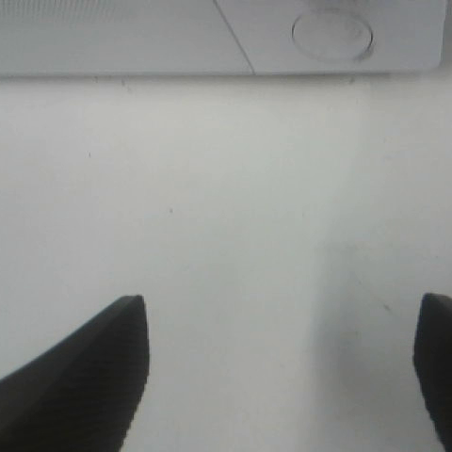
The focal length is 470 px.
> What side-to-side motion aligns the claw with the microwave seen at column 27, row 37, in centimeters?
Best guess: 12.8 centimeters to the left.
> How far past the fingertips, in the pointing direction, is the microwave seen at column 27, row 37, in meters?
0.164 meters forward.
